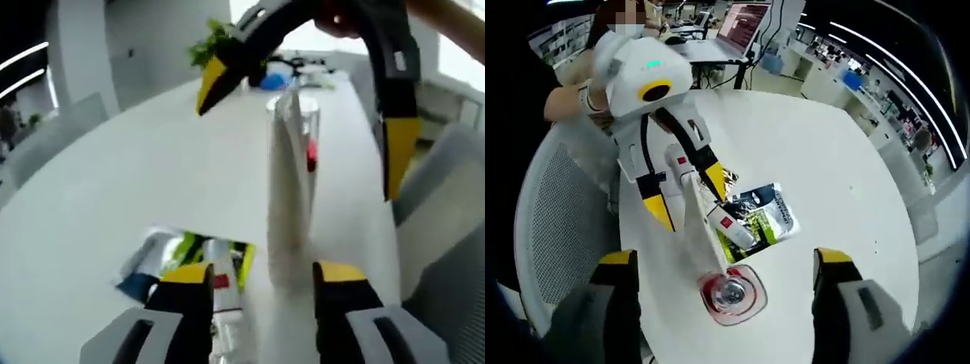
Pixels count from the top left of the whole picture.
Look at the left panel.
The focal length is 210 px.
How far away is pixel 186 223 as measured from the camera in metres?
0.278

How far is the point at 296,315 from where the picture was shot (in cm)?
16.3

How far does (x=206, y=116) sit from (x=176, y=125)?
3.94 inches

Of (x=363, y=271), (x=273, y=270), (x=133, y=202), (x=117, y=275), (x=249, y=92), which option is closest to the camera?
(x=273, y=270)

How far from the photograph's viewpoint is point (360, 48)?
154.6cm

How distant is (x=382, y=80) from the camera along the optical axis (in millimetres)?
87

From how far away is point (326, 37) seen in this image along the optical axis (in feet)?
5.256

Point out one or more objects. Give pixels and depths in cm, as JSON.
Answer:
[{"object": "white tabletop", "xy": [120, 179], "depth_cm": 39.7}]

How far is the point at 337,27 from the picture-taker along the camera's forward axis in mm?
110

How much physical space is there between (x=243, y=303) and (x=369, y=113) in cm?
222.5

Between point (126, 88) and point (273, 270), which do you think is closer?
point (273, 270)

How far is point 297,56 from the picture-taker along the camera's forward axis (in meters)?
1.377

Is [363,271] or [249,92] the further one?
[249,92]

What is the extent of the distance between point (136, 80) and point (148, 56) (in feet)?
1.398

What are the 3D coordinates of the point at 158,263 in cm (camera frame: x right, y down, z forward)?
(-10.2, 10.0, 22.4)

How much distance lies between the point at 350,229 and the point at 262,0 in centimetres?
26.6

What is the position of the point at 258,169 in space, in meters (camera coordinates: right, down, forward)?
(0.029, -0.023, 0.367)

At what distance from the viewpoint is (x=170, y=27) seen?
1.933 meters
